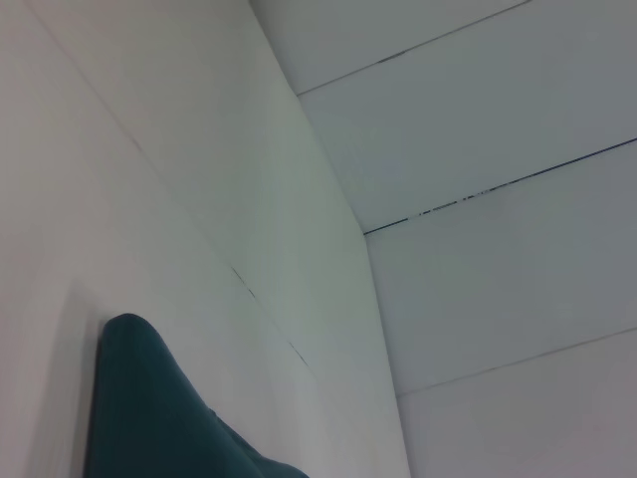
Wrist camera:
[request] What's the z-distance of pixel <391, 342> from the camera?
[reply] 45.4 inches
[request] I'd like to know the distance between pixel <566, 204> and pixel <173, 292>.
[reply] 38.8 inches
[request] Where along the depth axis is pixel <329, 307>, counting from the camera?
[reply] 31.5 inches
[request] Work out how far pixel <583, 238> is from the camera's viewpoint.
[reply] 44.3 inches
